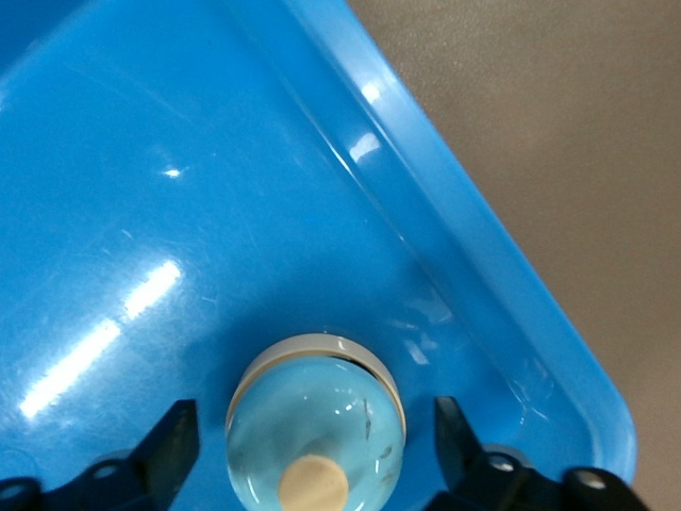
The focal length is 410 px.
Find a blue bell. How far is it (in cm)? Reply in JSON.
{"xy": [320, 409], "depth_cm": 12.9}
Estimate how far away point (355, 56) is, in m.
0.111
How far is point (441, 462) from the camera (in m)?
0.138
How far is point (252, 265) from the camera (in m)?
0.150
